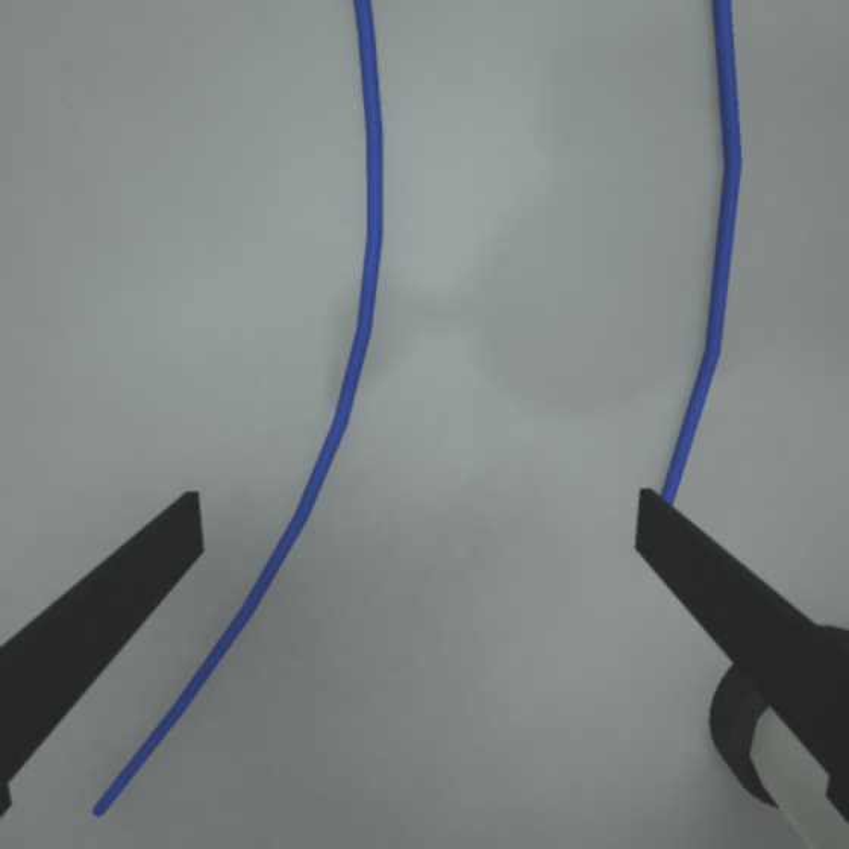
Query: Along the direction of approach, how far does point 654,807 lie ahead of the tips in centimeters?
Result: 10.8 cm
Query: how far ahead along the gripper direction is point 349,382
Report lengths in centimeters.
Result: 8.8 cm
Query: how much left or right till im lined up with point 349,382
Report lengths in centimeters.
Result: left 2.7 cm
Query: to reach point 654,807 do the jaws go right?
Result: yep
Query: How far away along the pointing direction is point 247,466 from the gripper fingertips in centimeters?
Result: 9.3 cm
Query: in my own camera frame should I move up or down so I'm pointing straight at point 349,382
Result: up
Query: left/right distance from the fingertips to point 247,466
Report lengths in centimeters.
Result: left 7.0 cm
